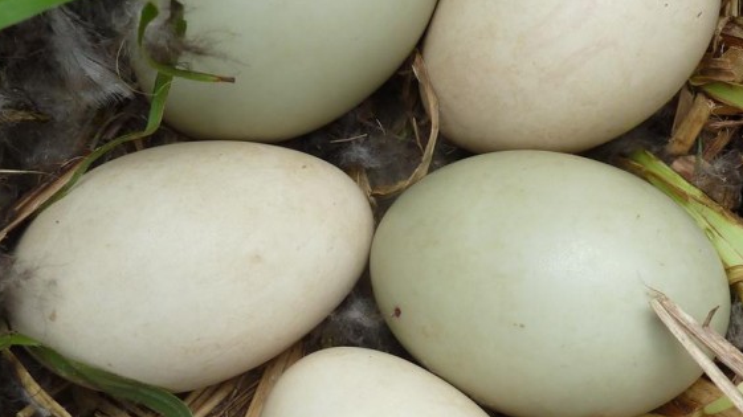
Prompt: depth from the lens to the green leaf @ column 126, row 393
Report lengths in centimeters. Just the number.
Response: 22.7

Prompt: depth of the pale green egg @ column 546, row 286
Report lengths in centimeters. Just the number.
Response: 22.1

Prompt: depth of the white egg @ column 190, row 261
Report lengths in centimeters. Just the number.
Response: 22.3

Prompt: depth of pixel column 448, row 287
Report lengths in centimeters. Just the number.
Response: 22.7

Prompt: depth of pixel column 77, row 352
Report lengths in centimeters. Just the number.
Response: 22.7

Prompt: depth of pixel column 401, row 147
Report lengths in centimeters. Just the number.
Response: 25.9

